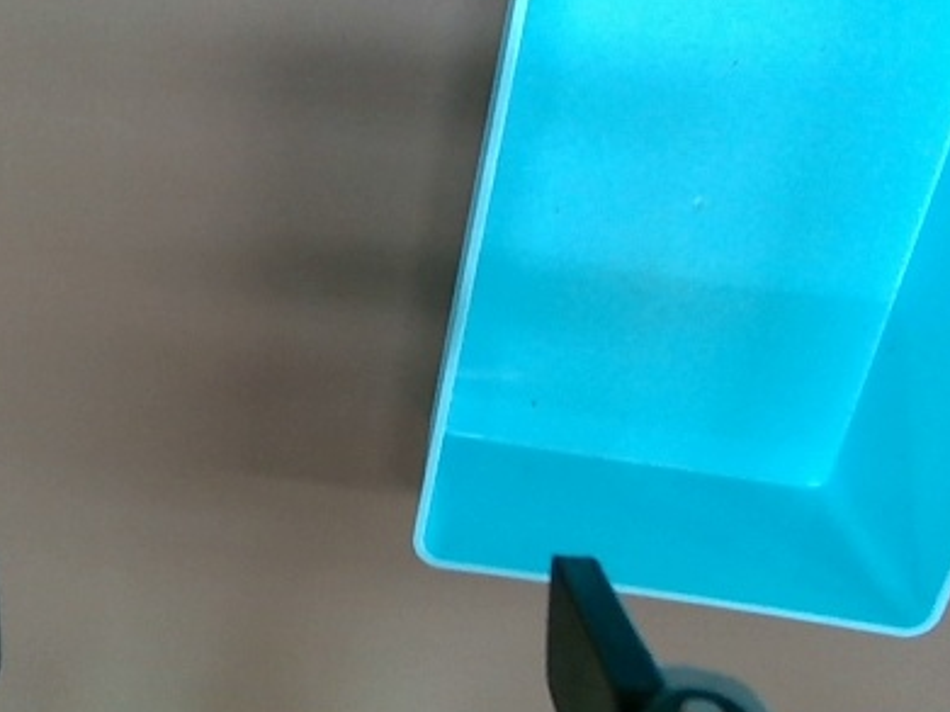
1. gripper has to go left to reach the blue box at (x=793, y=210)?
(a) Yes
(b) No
b
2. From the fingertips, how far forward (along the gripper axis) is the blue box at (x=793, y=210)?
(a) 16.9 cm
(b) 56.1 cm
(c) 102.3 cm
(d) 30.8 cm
d
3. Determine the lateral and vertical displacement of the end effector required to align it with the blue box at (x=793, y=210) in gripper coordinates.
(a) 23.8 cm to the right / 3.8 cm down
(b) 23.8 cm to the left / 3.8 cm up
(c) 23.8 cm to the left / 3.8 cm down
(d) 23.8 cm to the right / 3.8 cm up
d
